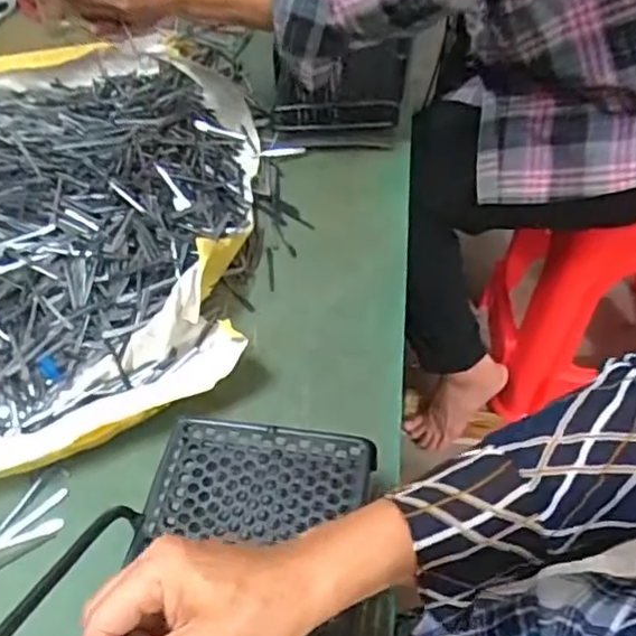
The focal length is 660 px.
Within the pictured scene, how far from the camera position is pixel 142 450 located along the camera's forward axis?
53.0 cm

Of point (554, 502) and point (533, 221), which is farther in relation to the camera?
point (533, 221)

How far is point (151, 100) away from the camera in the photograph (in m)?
0.908

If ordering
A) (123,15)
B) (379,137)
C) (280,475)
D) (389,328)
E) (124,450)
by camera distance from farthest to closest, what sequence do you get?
(379,137), (123,15), (389,328), (124,450), (280,475)

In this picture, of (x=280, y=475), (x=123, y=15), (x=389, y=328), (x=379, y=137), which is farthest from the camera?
(x=379, y=137)

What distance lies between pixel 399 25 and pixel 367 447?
470mm

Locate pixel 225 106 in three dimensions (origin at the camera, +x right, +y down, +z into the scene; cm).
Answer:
(-12.8, -27.9, 91.5)

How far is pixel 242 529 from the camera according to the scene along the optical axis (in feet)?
1.380

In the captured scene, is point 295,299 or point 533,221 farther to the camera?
point 533,221

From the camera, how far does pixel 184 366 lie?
1.865 feet

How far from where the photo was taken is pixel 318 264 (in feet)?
2.341

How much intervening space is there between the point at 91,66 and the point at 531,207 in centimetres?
65.1

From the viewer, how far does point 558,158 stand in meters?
0.895

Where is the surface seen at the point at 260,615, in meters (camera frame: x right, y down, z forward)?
(-0.026, 0.135, 0.283)

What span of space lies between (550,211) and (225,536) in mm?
680

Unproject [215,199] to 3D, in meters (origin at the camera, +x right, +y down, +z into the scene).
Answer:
(-0.117, -0.128, 0.744)

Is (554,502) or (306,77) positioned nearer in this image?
(554,502)

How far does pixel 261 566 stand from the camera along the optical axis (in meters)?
0.296

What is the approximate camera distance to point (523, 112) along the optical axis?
0.929 meters

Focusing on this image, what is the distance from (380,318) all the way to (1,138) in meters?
0.485

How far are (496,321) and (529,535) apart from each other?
0.969m

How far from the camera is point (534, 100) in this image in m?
0.917

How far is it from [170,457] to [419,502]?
0.671 ft
